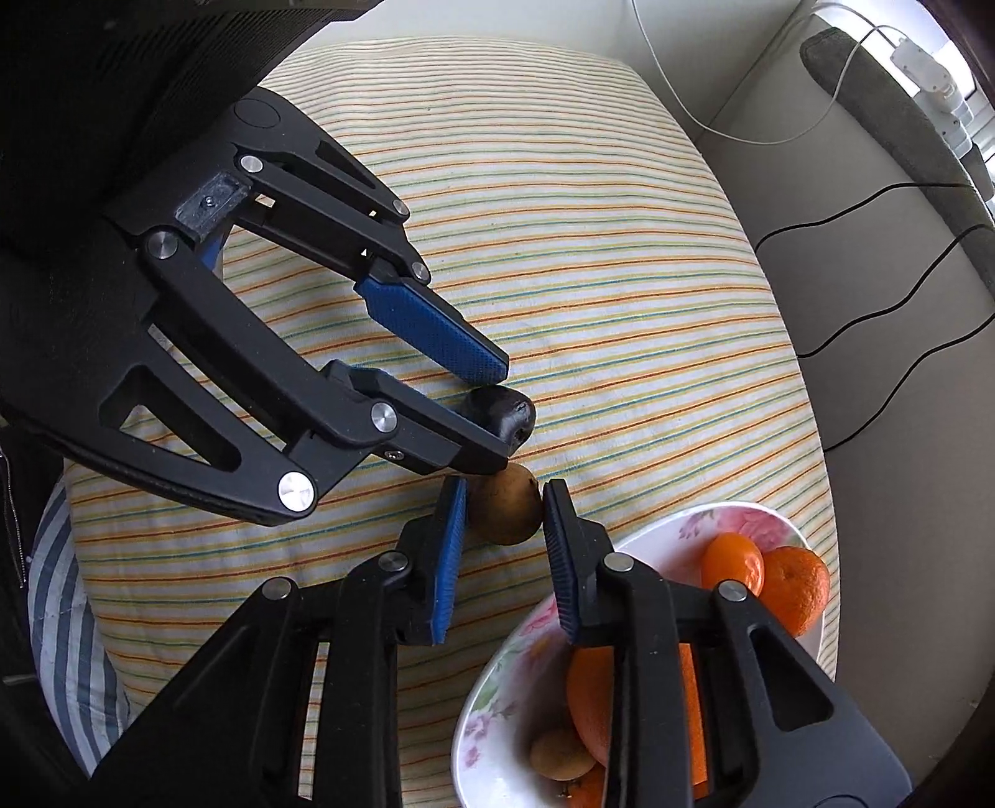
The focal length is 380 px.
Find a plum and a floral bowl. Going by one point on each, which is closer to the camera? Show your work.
Plum: at (507, 415), depth ~ 11.9 cm
Floral bowl: at (498, 690), depth ~ 8.4 cm
Comparison: 8.4 < 11.9
Answer: floral bowl
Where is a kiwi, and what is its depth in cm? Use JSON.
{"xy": [505, 513], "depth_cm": 10.9}
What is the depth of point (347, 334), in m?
0.133
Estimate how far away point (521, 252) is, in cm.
15.9
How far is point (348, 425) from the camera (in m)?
0.071
